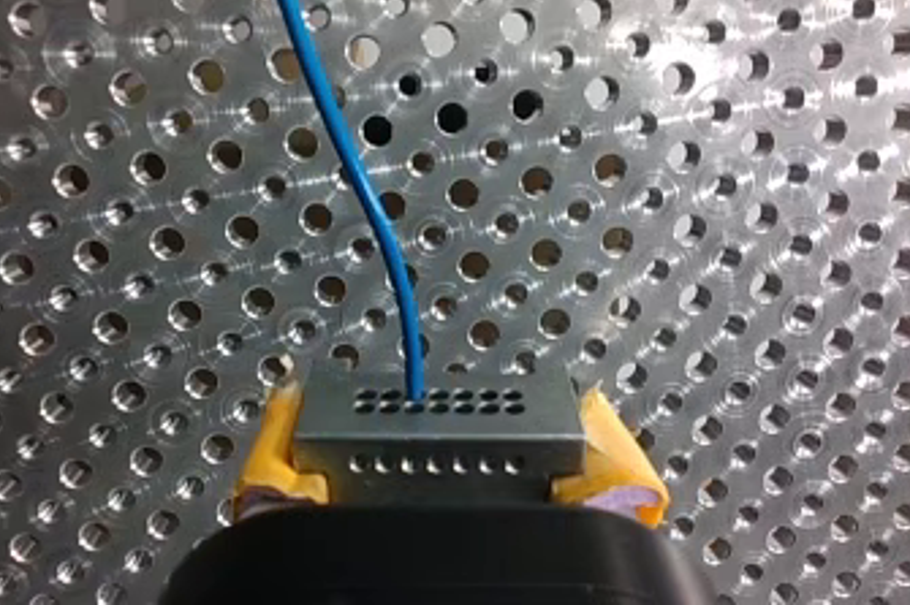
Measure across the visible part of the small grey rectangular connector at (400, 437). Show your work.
Real size ≈ 4.3 cm
Edges: (297, 433), (582, 444)
Apparent size = √((582 − 297)² + (444 − 433)²) = 285 px
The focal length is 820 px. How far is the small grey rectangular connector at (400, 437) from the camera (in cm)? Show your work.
Distance = focal length × real size / apparent size = 820 × 4.3 / 285 = 12.4 cm
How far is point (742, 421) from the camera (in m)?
0.241
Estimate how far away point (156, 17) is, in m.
0.205
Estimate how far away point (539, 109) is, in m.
0.218
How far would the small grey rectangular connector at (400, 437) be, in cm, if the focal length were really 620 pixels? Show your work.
Distance = focal length × real size / apparent size = 620 × 4.3 / 285 = 9.4 cm
